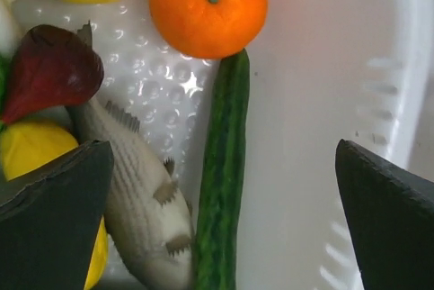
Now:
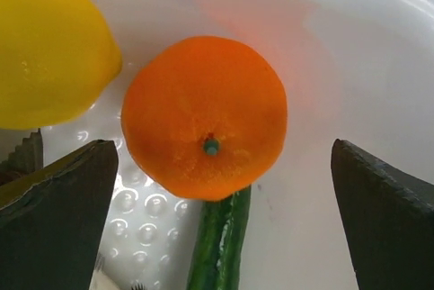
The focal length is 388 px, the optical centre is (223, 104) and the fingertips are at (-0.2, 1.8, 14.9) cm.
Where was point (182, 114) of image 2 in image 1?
out of view
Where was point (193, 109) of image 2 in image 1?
out of view
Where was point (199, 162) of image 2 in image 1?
[205, 9]
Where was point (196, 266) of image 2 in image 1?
[210, 132]
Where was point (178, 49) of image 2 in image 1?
out of view
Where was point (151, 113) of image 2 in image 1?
out of view
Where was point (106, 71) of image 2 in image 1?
out of view
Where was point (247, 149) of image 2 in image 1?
out of view
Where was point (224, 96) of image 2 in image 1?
out of view
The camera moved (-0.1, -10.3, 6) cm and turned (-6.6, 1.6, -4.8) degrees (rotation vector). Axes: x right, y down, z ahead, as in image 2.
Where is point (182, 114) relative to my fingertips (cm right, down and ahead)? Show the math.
In image 1: out of view, so can't triangulate
Depth ≈ 15.2 cm
Right of the camera = (x - centre x) * depth / focal length = (182 - 223) * 15.2 / 388 = -1.6 cm
Down from the camera = (y - centre y) * depth / focal length = (114 - 104) * 15.2 / 388 = 0.4 cm
Offset = (right, down, depth) - fingertips = (-1.6, 0.4, 15.2) - (-0.2, 1.8, 14.9) = (-1.4, -1.4, 0.3) cm
Is that point where the fingertips would close? maybe
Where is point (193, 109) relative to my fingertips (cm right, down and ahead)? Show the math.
In image 1: out of view, so can't triangulate
Depth ≈ 15.2 cm
Right of the camera = (x - centre x) * depth / focal length = (193 - 223) * 15.2 / 388 = -1.2 cm
Down from the camera = (y - centre y) * depth / focal length = (109 - 104) * 15.2 / 388 = 0.2 cm
Offset = (right, down, depth) - fingertips = (-1.2, 0.2, 15.2) - (-0.2, 1.8, 14.9) = (-1.0, -1.6, 0.3) cm
Is that point where the fingertips would close? maybe
